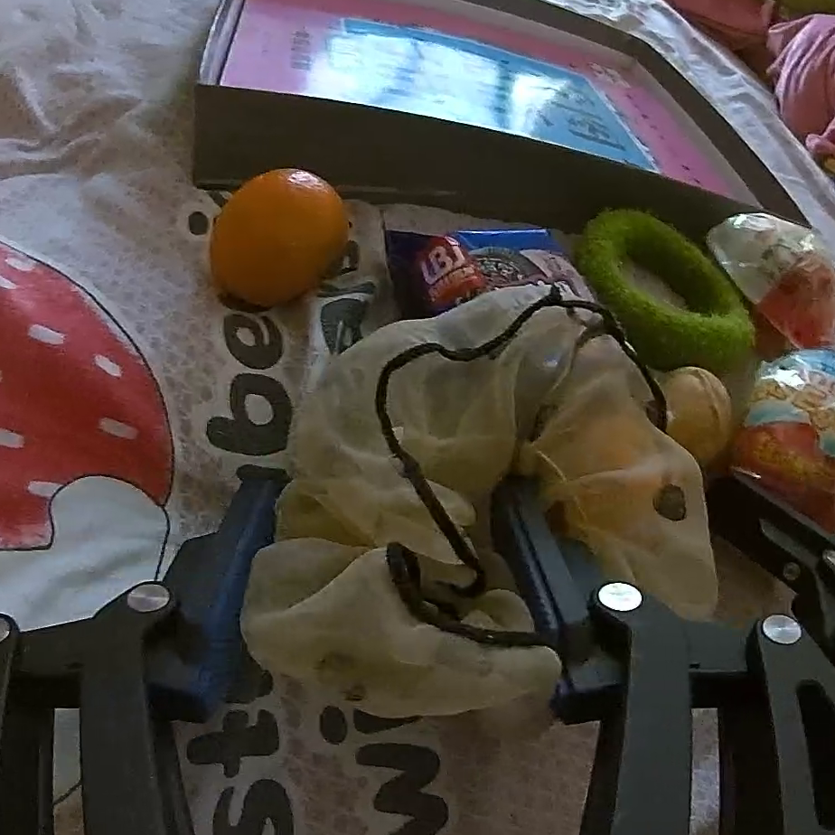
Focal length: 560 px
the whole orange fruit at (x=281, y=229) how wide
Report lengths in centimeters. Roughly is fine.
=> About 3 centimeters, judging by the image.
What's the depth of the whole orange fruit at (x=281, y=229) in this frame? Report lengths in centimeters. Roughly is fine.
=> 14 centimeters.
